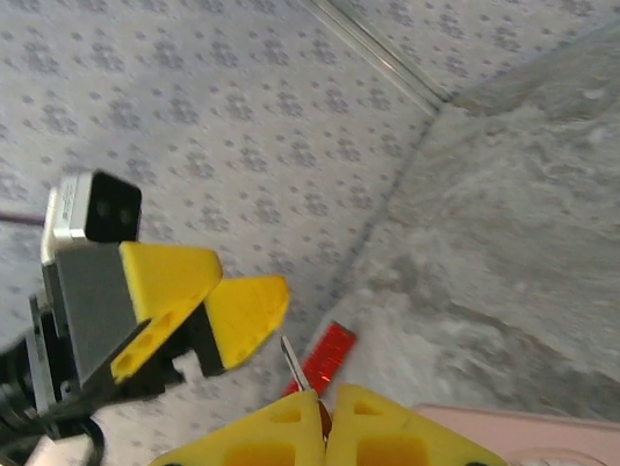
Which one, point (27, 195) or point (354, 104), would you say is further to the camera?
point (354, 104)

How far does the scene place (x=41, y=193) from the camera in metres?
0.639

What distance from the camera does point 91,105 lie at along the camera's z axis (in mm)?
663

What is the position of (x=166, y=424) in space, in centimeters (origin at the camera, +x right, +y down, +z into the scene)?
(-22.0, 29.5, 69.2)

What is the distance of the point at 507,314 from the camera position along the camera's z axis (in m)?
0.404

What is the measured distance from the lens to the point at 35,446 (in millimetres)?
257

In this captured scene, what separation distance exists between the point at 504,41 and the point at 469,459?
728 mm

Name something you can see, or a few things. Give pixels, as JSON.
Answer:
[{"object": "key", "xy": [294, 364]}]

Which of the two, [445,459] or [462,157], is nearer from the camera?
[445,459]

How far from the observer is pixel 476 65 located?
73.5 cm

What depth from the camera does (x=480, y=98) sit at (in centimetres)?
70.4

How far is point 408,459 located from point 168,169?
683 millimetres

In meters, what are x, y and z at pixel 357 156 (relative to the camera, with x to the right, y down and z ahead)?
(0.084, -0.136, 0.810)

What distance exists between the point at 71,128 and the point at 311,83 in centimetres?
38.2

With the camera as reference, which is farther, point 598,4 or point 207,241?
point 207,241

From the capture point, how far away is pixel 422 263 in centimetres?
57.7

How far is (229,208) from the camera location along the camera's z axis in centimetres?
73.0

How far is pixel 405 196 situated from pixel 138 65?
0.456 m
